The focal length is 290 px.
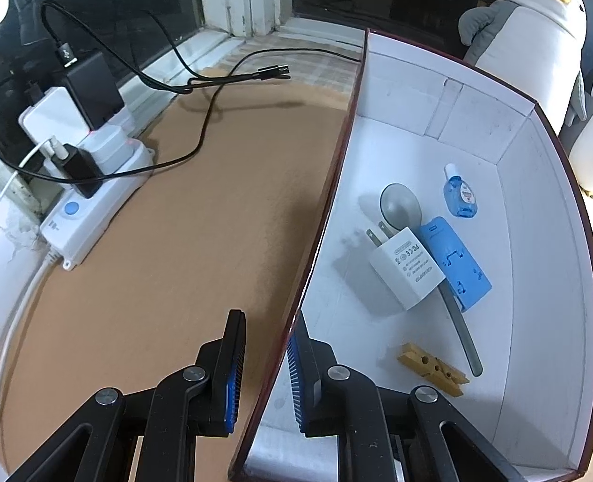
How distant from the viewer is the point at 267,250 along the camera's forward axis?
8.31 inches

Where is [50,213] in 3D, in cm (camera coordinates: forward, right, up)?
(18.5, -21.5, 2.6)

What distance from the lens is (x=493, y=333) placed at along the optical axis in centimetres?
18.6

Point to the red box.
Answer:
[542, 223]

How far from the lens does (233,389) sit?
75 millimetres

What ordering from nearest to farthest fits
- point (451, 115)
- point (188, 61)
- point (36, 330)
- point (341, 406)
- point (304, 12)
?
point (341, 406), point (36, 330), point (451, 115), point (188, 61), point (304, 12)

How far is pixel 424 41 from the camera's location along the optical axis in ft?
1.478

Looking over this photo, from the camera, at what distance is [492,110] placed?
0.729 feet

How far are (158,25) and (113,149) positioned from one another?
0.766 ft

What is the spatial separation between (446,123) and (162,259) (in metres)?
0.306

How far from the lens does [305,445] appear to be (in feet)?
0.475

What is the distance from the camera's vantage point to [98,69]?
0.161 meters

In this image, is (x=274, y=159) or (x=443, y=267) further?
(x=274, y=159)

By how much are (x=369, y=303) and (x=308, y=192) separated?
10.3 cm

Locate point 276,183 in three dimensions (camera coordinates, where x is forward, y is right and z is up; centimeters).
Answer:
(24.1, -1.7, 4.9)

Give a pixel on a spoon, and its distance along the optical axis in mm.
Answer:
[399,205], 219 mm

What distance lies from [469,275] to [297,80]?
292 mm

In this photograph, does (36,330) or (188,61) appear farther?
(188,61)

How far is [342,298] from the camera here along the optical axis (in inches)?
7.66
